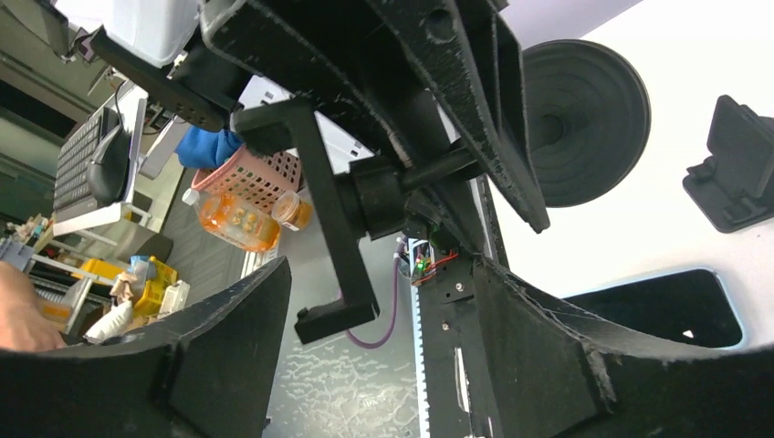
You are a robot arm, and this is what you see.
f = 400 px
How far to go forward till I'm level with the small black holder @ [729, 186], in millimetres? Reply in plain English.
=> Roughly 168 mm ahead of the tips.
Identify whether the small black holder @ [729, 186] is left or right of the gripper in the image. Reply in plain English.
=> I'd say right.
